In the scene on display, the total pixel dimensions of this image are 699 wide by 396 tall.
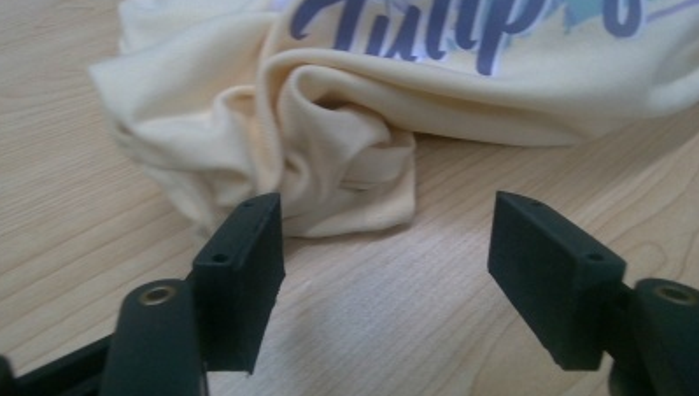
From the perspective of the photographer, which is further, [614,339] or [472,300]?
[472,300]

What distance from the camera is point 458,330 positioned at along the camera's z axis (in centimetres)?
12.6

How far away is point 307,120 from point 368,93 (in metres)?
0.02

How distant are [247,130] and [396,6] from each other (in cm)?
6.2

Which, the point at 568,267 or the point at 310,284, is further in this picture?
the point at 310,284

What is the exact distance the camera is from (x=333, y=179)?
12.6cm

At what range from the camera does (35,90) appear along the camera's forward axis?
19.1cm

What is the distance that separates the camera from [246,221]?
0.08 meters

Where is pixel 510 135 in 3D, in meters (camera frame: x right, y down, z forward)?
(0.064, -0.025, 0.151)

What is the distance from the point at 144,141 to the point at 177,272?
54mm

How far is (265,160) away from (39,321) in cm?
10.0

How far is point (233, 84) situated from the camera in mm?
118

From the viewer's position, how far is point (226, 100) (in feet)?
0.37

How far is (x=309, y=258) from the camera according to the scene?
0.460ft

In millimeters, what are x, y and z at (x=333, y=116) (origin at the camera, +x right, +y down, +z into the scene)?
(-5, -25, 115)

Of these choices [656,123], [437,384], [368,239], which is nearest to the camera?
[437,384]

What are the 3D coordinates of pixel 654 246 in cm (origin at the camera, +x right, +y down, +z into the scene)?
(11.2, 1.8, 14.0)

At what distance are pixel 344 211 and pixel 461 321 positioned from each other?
5.5cm

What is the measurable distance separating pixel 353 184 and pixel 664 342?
0.319ft

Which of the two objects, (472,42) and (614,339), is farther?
(472,42)

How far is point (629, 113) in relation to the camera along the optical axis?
0.423 ft

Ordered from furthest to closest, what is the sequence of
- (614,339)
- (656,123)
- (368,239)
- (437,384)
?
(656,123) → (368,239) → (437,384) → (614,339)

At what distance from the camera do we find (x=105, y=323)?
0.424 ft
